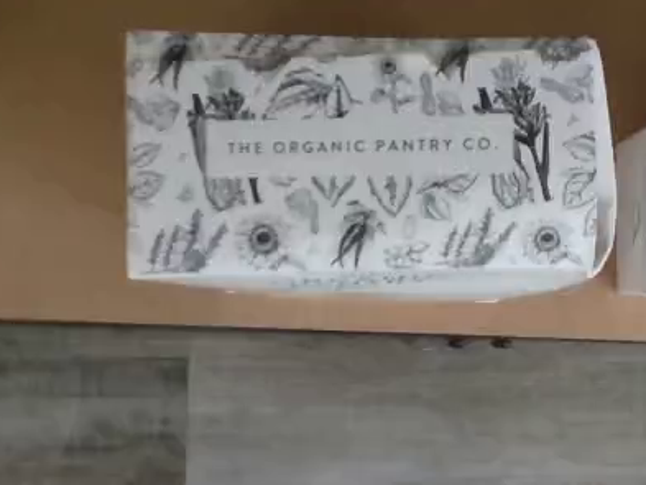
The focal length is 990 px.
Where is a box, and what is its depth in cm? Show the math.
Position in the image: (362, 161)
Opposite edges: (126, 161), (613, 170)
Size in pixels = √((613 − 126)² + (170 − 161)²) = 487 px
Physical size ≈ 12.2 cm
Depth = focal length × physical size / size in pixels = 990 × 12.2 / 487 = 24.8 cm
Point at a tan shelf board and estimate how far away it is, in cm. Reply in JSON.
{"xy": [23, 97], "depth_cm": 44.1}
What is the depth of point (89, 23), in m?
0.443
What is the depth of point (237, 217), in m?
0.250
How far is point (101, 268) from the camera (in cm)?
43.6
